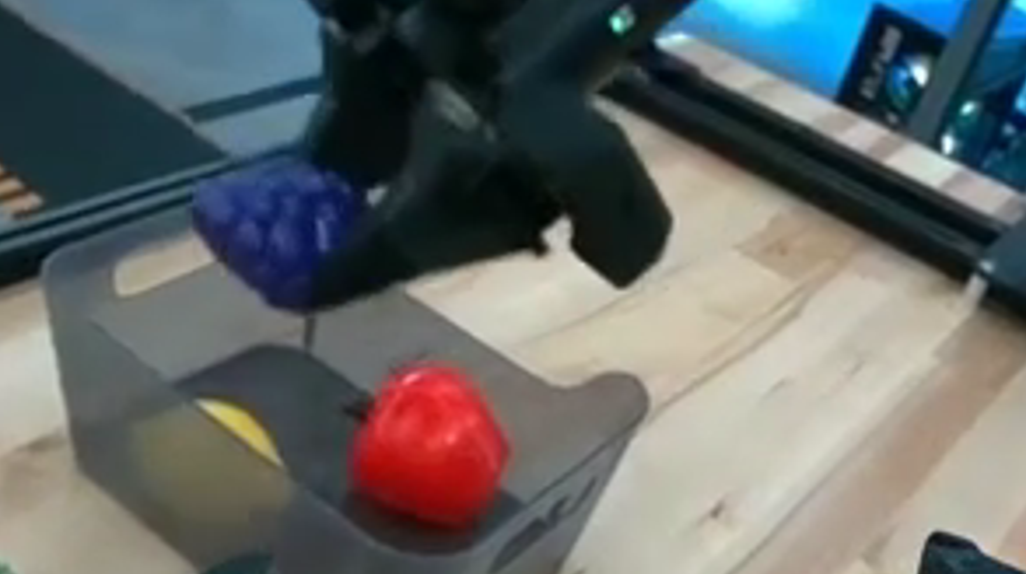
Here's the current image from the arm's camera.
- width (the red fruit) (inches): 2.2
- the red fruit depth estimate (inches): 16.6
